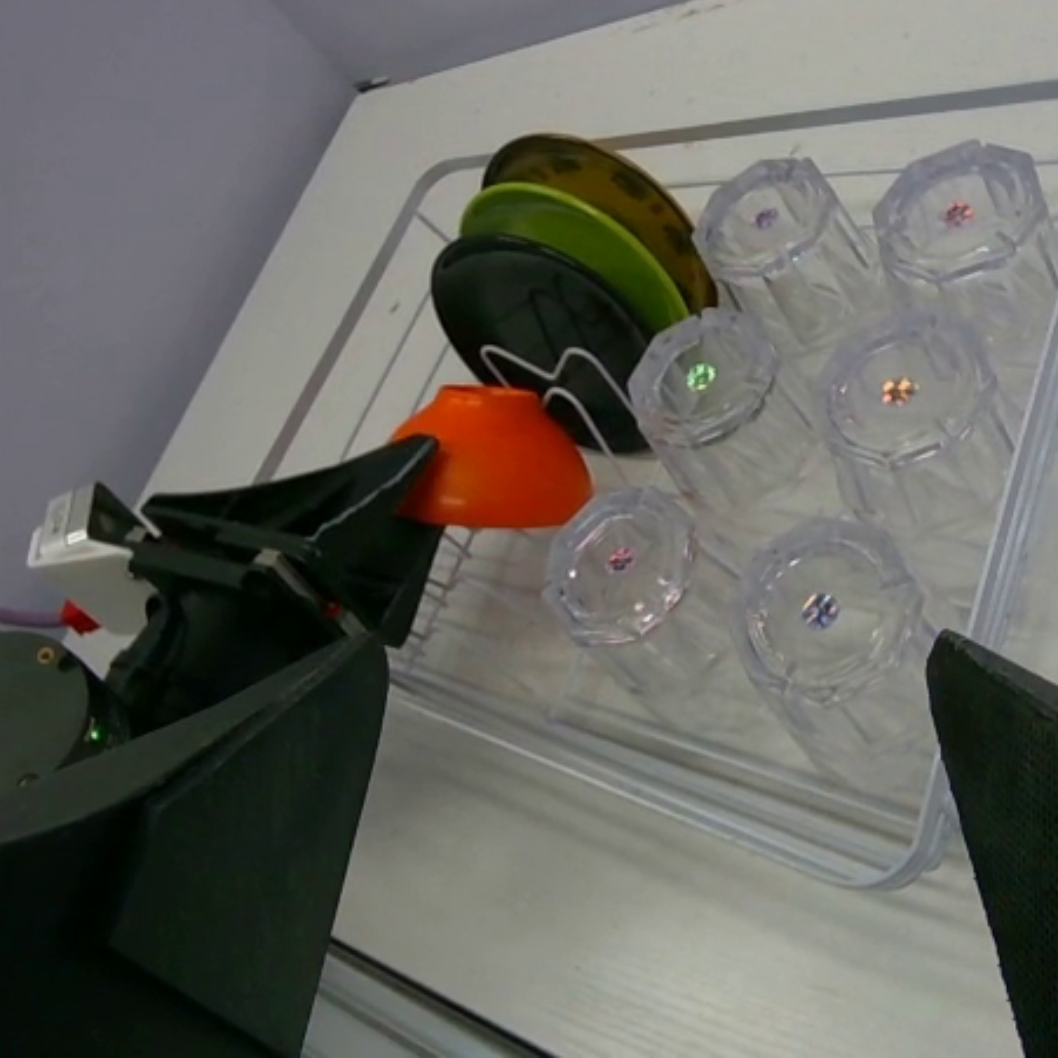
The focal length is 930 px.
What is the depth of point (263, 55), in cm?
89.3
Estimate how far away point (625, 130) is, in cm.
67.1
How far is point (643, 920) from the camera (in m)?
0.400
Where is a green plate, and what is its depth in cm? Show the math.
Position in the image: (543, 214)
Opposite edges: (476, 195), (681, 299)
Apparent size = √((681 - 476)² + (299 - 195)²) = 230 px
True size ≈ 11.7 cm
Distance from the camera = focal length · true size / apparent size = 930 · 11.7 / 230 = 47.3 cm
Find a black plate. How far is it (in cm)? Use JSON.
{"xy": [507, 294], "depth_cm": 45.8}
